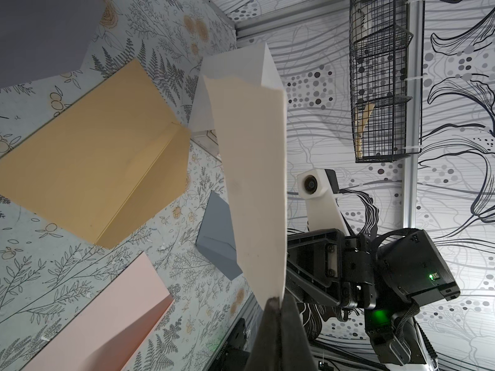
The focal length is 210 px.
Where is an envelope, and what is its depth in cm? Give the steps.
Location: (97, 172)
Endpoints: (39, 215), (174, 114)
Apparent size = √((174 − 39)² + (215 − 114)²) = 169 px
Physical size ≈ 21.9 cm
Depth = focal length × physical size ÷ apparent size = 210 × 21.9 ÷ 169 = 27.2 cm
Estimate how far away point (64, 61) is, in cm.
22.6
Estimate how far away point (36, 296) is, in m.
0.20
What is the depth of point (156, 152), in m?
0.33
